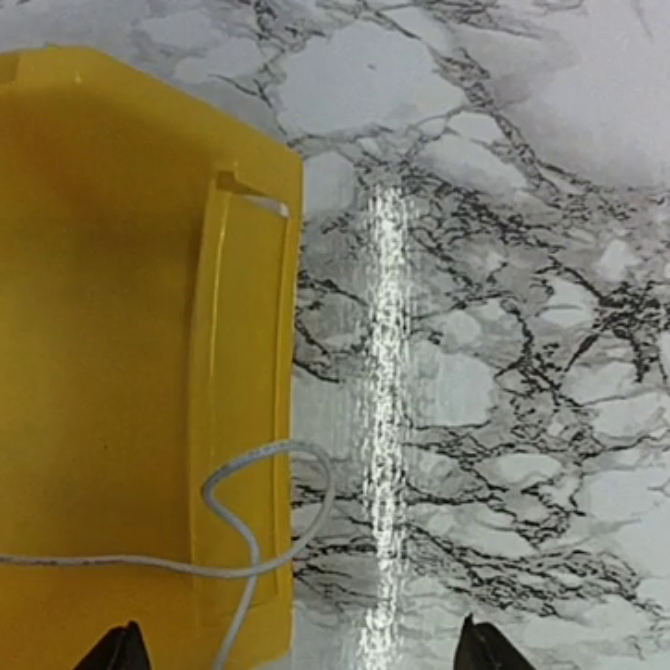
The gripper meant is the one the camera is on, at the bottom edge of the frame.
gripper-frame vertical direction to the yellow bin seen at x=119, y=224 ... up
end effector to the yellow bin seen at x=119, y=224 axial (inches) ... 4.1
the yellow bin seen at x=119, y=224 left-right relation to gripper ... left
